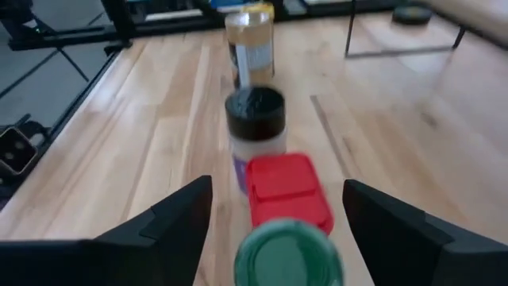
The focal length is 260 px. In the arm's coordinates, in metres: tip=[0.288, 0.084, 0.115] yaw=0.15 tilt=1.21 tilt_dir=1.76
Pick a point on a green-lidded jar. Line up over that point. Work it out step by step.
Green-lidded jar: pixel (289, 250)
Going straight down, the gripper lands: below the image
Error right in the image ~ 0.002 m
Error up in the image ~ -0.018 m, after correcting for the viewing angle (in raw pixels, the point is above the landing spot)
Image right, in the arm's axes = (cos(yaw), sin(yaw)) = (cos(0.15), sin(0.15)) = (0.989, 0.149)
Image up, in the arm's axes = (-sin(yaw), cos(yaw)) = (-0.149, 0.989)
Move = error right * image right + error up * image up = 0.002 * (0.989, 0.149) + (-0.018) * (-0.149, 0.989) = (0.005, -0.018) m
Goal = tip + move = (0.288, 0.084) + (0.005, -0.018) = (0.293, 0.066) m
Length of the move = sqrt(0.005**2 + (-0.018)**2) = 0.019 m
Lined up already (within 0.02 m)? 0.019 < 0.02, so yes
